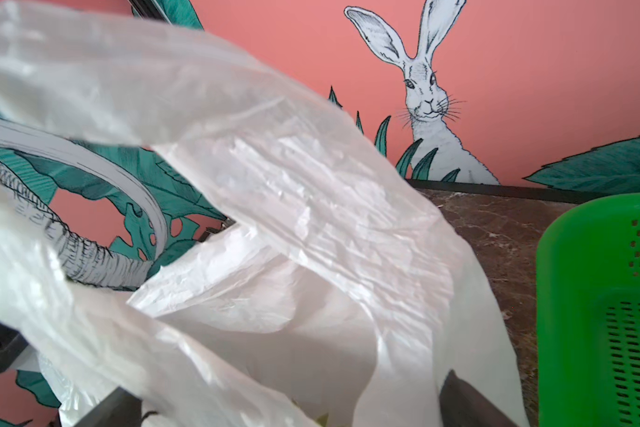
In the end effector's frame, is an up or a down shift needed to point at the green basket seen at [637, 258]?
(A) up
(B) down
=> (B)
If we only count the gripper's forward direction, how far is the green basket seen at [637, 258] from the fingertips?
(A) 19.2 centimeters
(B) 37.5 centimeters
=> (A)
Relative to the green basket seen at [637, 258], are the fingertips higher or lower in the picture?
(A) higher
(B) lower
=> (B)
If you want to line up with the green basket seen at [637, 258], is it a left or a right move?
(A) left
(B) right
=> (B)
